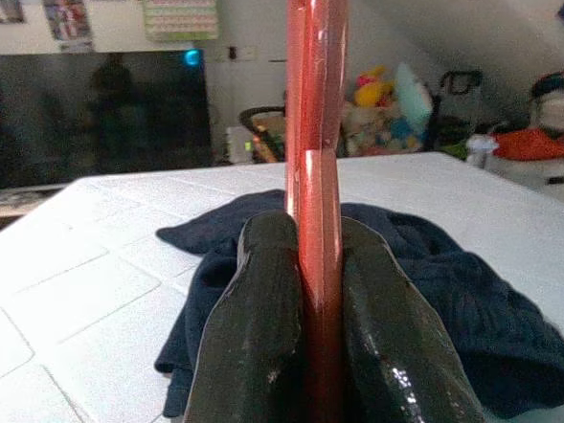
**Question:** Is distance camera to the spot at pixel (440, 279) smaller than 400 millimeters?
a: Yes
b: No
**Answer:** a

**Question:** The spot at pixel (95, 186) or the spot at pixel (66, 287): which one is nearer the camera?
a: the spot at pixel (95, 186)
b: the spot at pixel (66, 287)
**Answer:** b

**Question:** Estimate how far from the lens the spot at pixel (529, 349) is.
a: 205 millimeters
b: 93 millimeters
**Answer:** a

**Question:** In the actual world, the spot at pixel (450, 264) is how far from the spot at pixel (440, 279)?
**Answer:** 18 millimeters

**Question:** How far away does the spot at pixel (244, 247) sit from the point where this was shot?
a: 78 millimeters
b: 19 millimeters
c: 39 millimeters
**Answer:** a

